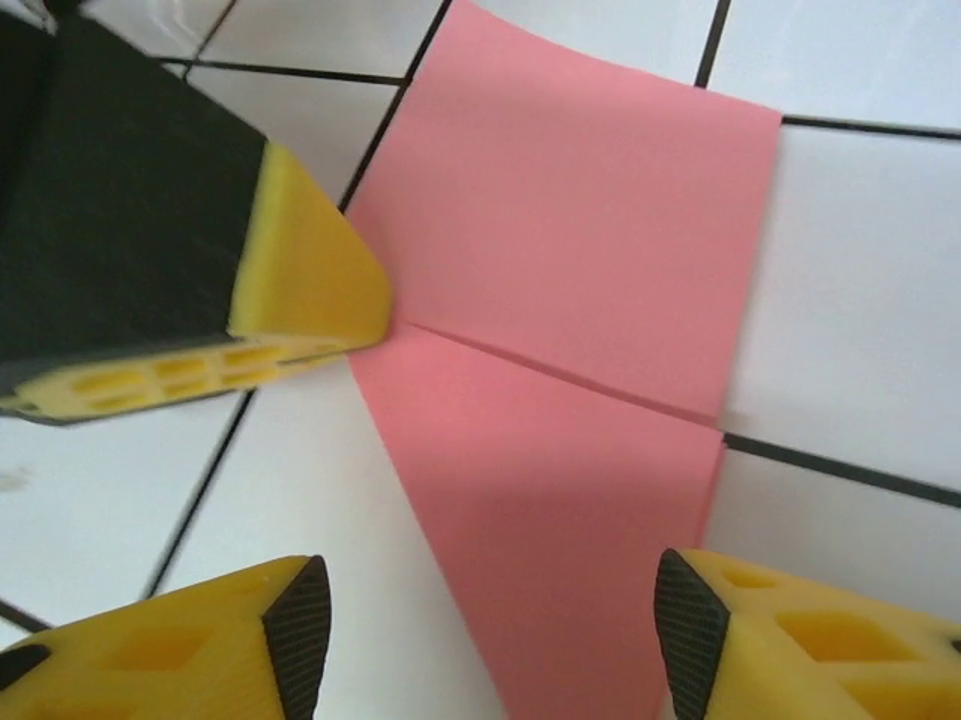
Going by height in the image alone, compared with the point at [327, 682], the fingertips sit higher.
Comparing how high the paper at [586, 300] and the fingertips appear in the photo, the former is higher.
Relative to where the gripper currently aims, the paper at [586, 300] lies 27 millimetres right and 16 millimetres up.
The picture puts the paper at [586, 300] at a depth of 162 millimetres.
